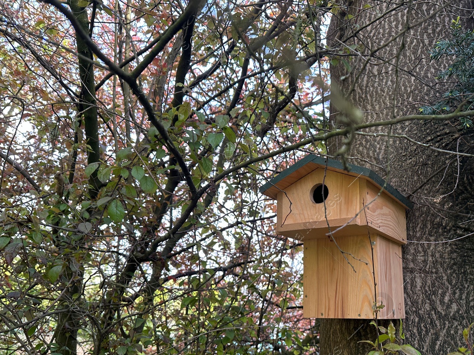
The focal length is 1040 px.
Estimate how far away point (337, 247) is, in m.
1.812
